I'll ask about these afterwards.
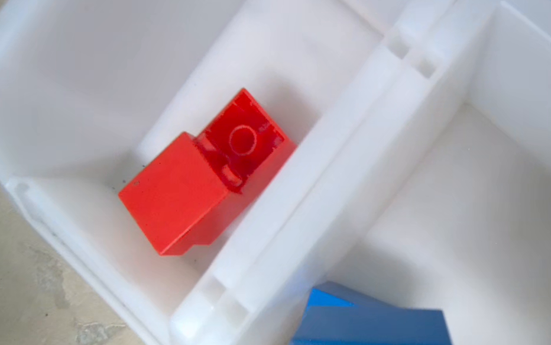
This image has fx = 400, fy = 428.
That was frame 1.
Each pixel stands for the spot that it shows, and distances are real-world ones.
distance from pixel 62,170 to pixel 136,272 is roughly 6 centimeters
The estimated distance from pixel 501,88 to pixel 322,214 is 9 centimeters.
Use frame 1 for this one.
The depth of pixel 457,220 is 17 centimeters.
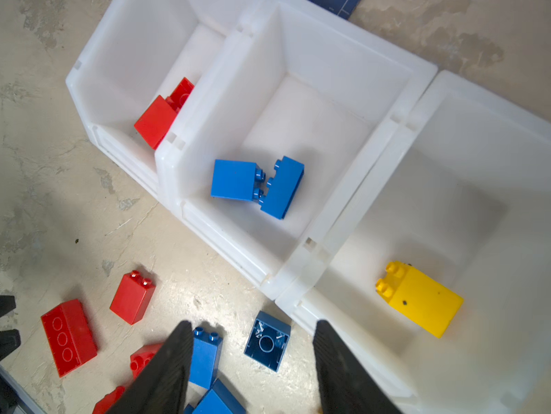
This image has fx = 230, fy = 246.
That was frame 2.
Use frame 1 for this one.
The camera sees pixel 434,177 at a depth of 18 centimeters.
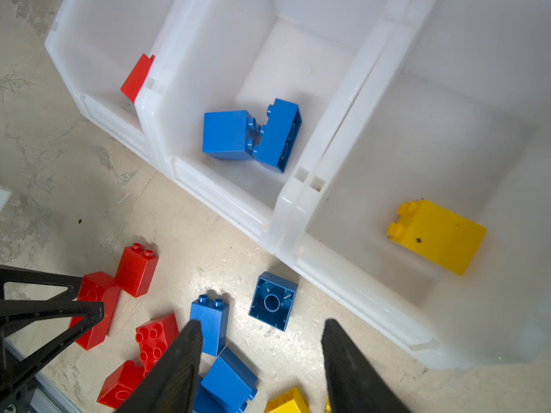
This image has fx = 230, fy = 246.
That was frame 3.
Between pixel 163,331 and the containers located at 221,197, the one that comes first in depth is the containers located at 221,197.
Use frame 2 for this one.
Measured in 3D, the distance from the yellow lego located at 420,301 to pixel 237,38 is 22 centimeters.
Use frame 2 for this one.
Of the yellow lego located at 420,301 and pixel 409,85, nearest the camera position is pixel 409,85.
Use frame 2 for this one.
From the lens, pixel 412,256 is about 21 centimeters away.
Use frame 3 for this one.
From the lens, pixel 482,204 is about 18 centimeters away.
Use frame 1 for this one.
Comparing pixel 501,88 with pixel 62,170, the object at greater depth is pixel 62,170.
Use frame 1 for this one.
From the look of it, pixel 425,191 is 18 centimeters from the camera.
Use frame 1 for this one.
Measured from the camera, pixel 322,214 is 12 centimeters away.
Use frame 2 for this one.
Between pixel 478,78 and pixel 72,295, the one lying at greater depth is pixel 72,295.
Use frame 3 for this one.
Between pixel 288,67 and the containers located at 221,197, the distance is 13 centimeters.
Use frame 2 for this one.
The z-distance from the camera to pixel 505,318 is 15 centimeters.
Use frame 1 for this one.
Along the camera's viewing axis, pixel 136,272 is 18 centimeters out.
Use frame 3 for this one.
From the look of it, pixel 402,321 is 15 centimeters from the camera.
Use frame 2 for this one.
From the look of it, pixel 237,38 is 16 centimeters from the camera.
